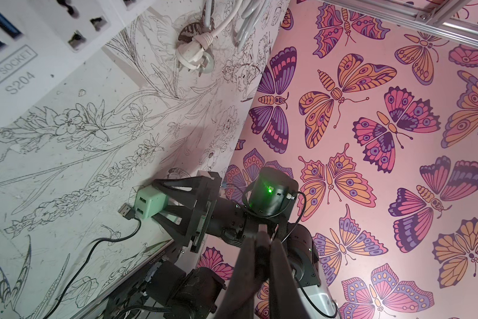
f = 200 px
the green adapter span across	43 millimetres
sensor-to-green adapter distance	292 millimetres
